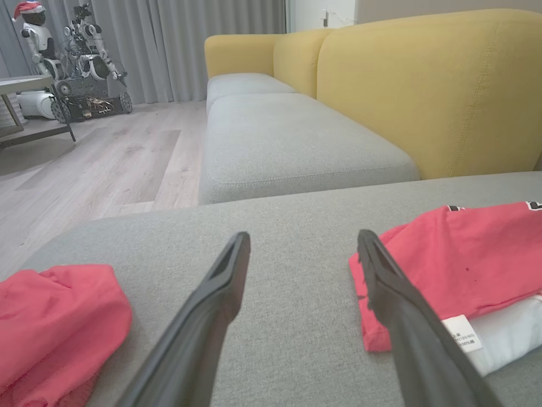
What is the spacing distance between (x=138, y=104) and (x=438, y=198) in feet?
12.19

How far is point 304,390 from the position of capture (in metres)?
0.20

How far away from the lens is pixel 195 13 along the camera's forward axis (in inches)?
124.77

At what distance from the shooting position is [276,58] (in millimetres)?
2484

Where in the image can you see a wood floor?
(81, 170)

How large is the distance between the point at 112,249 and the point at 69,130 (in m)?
2.24

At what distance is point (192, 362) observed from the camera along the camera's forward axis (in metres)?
0.06

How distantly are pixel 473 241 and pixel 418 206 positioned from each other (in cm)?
14.9

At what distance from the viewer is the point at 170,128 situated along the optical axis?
95.05 inches

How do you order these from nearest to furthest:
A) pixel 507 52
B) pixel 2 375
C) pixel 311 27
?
1. pixel 2 375
2. pixel 507 52
3. pixel 311 27

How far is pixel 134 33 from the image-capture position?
10.385 ft

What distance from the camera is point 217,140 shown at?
0.85m

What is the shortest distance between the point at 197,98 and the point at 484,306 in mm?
3776

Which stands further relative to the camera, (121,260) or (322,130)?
(322,130)

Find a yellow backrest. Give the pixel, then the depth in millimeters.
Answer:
(437,90), 658 millimeters

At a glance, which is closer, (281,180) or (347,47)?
(281,180)

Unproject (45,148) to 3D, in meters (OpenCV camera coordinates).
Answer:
(-1.569, -0.383, 2.063)

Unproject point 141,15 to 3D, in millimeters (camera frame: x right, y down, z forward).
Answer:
(-1367, -2001, 3105)

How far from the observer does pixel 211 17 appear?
3.20 metres
